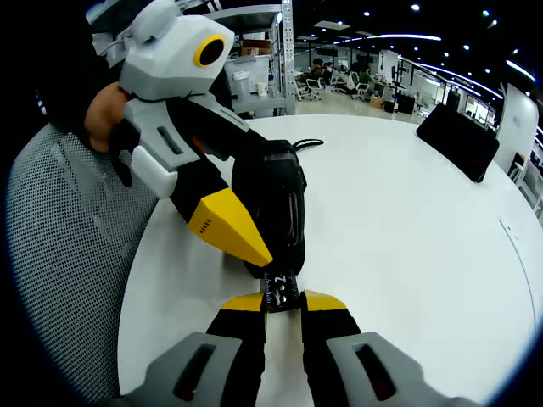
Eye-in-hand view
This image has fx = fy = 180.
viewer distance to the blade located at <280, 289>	4.6 in
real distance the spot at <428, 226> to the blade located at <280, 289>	7.1 in
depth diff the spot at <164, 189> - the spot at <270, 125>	-12.0 in
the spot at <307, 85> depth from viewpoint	135.5 in
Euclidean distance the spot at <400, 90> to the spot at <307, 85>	102.8 in
